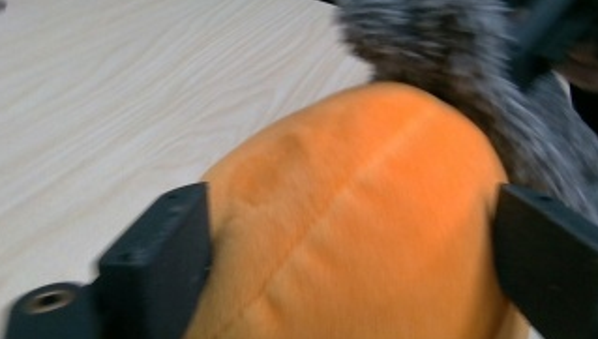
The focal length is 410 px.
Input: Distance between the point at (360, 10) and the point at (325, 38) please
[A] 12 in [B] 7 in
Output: [A]
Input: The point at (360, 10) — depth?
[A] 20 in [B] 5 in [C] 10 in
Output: [B]
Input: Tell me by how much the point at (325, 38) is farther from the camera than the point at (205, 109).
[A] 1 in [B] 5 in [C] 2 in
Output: [B]
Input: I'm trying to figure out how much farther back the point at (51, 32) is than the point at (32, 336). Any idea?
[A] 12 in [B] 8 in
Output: [A]
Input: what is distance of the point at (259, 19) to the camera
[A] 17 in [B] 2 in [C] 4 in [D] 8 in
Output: [A]
